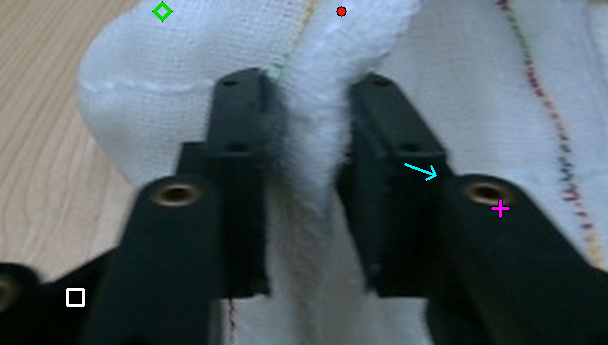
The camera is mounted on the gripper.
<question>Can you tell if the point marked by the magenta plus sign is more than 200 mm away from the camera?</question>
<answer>no</answer>
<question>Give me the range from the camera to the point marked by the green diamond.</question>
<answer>112 mm</answer>
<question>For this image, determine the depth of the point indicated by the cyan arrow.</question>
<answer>79 mm</answer>
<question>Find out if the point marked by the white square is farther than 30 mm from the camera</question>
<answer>yes</answer>
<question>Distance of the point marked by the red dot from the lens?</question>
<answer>93 mm</answer>
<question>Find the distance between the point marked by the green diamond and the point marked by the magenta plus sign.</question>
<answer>80 mm</answer>
